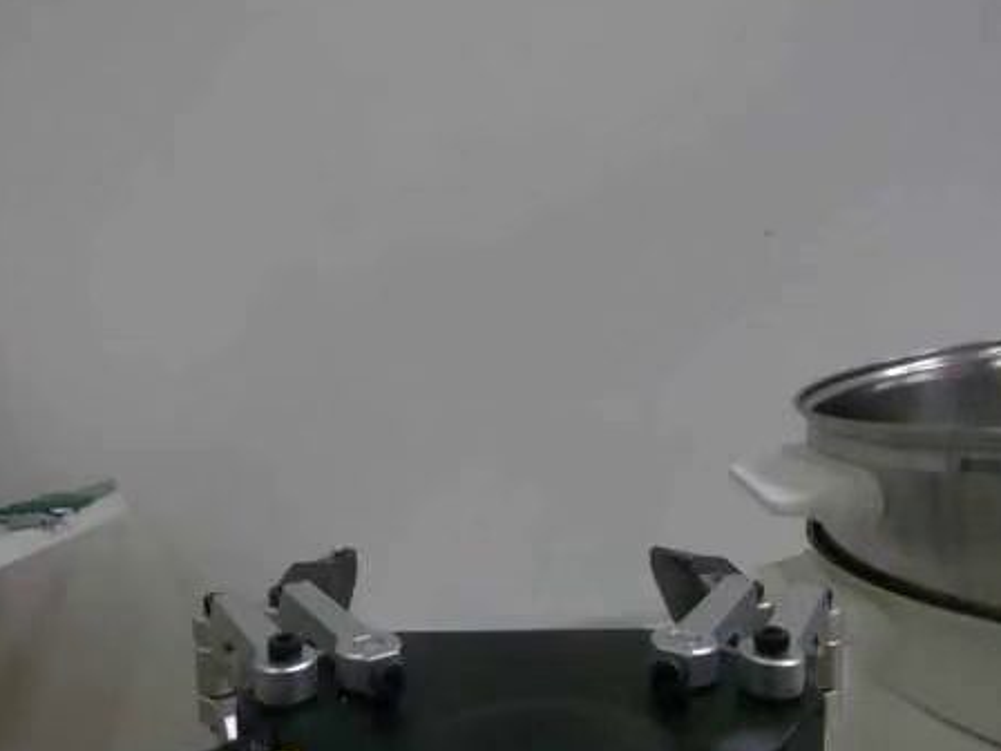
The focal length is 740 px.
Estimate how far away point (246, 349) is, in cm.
70.0
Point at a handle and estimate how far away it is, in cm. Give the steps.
Position in the image: (801, 483)
Edges: (738, 482), (876, 482)
Size in pixels = 876 - 738 = 138 px
Real size ≈ 6.3 cm
Distance from the camera = focal length × real size / size in pixels = 740 × 6.3 / 138 = 33.8 cm
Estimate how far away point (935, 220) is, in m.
0.61
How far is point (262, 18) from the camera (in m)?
0.67
